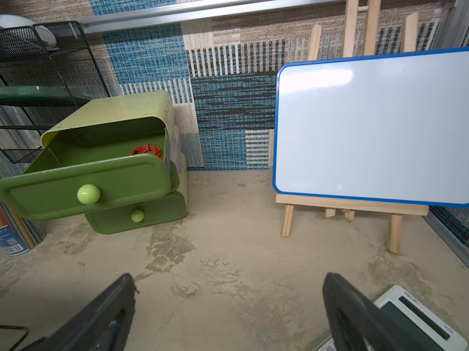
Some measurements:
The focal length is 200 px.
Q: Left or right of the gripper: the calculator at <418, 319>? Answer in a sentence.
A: The calculator at <418, 319> is positioned to the gripper's right.
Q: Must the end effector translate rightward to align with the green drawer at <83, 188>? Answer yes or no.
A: no
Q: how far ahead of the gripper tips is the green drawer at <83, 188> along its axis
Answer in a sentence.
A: The along-axis distance from the fingertips to the green drawer at <83, 188> works out to 15.5 cm.
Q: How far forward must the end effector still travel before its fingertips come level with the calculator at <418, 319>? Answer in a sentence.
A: The forward offset of the calculator at <418, 319> from the gripper's fingertips along the approach axis is 8.6 cm.
